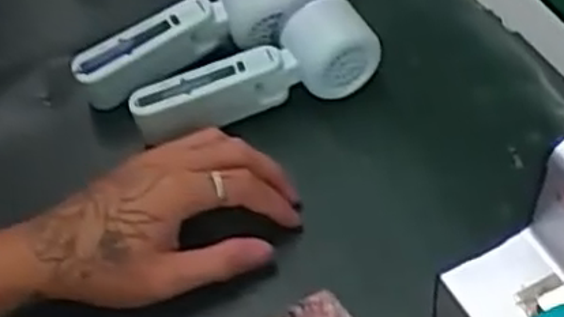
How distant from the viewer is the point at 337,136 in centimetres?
59.5

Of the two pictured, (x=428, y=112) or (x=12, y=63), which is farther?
(x=12, y=63)

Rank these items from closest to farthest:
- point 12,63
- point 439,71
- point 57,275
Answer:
point 57,275, point 439,71, point 12,63

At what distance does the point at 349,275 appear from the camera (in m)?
0.556

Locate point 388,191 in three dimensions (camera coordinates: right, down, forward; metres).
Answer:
(0.071, 0.022, 0.577)

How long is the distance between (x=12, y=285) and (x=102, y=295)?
0.049 meters

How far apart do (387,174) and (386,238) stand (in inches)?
1.78

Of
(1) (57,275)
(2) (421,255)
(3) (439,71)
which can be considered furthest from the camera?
(3) (439,71)

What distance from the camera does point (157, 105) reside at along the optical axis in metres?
0.576

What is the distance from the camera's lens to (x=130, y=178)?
498 mm

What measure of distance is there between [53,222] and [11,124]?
5.54 inches

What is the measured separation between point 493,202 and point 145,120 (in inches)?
9.26

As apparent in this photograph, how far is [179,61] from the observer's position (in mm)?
624

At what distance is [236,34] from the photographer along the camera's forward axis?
0.631 meters

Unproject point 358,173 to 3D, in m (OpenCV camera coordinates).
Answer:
(0.052, 0.010, 0.584)

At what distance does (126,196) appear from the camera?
1.618ft

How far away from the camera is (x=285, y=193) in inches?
21.20

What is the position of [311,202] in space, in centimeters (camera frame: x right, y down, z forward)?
(1.9, 2.9, 57.6)

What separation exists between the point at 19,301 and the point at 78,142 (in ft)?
0.470

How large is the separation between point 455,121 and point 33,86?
301 mm

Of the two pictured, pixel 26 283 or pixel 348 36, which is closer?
pixel 26 283

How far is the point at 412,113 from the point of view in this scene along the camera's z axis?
0.595 meters

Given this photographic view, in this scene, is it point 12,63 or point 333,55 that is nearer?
point 333,55
